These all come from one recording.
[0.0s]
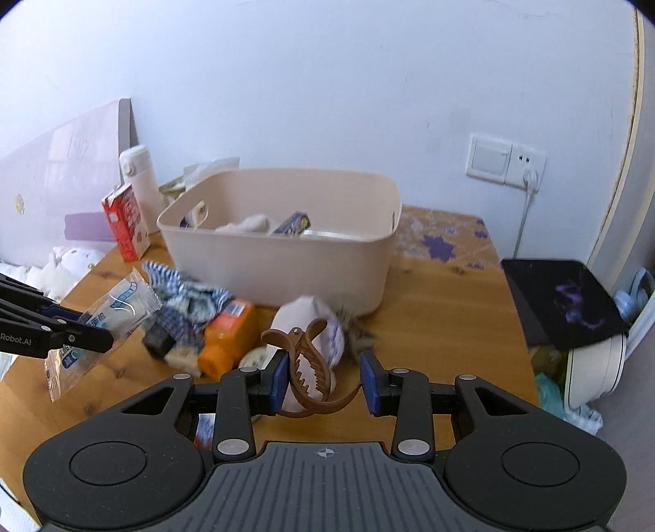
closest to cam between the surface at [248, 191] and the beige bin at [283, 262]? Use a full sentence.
Comparing how far the surface at [248, 191] and the beige bin at [283, 262] are from the camera, the nearer is the beige bin at [283, 262].

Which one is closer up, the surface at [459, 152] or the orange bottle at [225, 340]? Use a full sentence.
In the comparison between the surface at [459, 152] and the orange bottle at [225, 340], the closer to the camera is the orange bottle at [225, 340].

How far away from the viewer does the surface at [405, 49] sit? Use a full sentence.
Judging by eye, the surface at [405, 49] is 40.8 cm from the camera.

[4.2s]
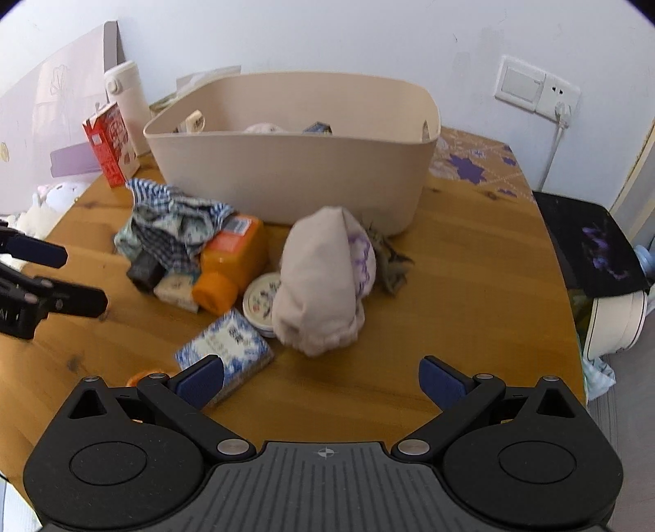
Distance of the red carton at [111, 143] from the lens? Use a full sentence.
From the viewpoint of this photo, the red carton at [111, 143] is 32.7 cm away.

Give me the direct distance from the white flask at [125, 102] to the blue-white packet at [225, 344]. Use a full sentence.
Measured point to point, the white flask at [125, 102] and the blue-white packet at [225, 344] are 44.4 cm apart.

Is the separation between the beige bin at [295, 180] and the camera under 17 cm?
No.

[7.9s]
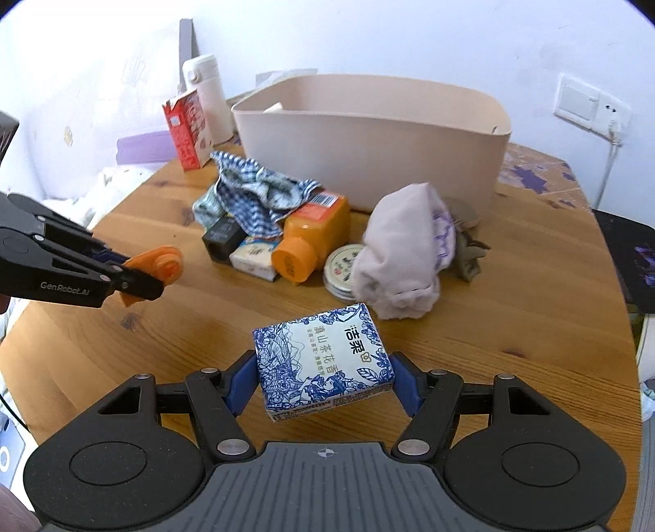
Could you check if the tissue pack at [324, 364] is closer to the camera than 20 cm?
Yes.

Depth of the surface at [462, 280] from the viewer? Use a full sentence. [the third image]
In camera coordinates, the surface at [462, 280] has a depth of 25.2 cm.

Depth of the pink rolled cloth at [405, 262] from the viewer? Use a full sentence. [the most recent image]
The z-distance from the camera to the pink rolled cloth at [405, 262] is 18.3 cm.

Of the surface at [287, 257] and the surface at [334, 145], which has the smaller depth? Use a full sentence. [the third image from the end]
Of the surface at [334, 145] and the surface at [287, 257], the one nearer the lens is the surface at [287, 257].

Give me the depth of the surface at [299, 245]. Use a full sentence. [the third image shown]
The z-distance from the camera to the surface at [299, 245] is 23.4 cm.

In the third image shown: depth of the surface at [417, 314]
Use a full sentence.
The surface at [417, 314] lies at roughly 21.6 cm from the camera.

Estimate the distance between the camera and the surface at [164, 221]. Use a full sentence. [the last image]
The distance between the lens and the surface at [164, 221] is 35.3 cm.

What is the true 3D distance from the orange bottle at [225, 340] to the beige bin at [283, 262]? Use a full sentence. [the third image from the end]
Measured in 3D, the distance from the orange bottle at [225, 340] to the beige bin at [283, 262] is 9.7 cm.

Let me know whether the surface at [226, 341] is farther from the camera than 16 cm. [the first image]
Yes.

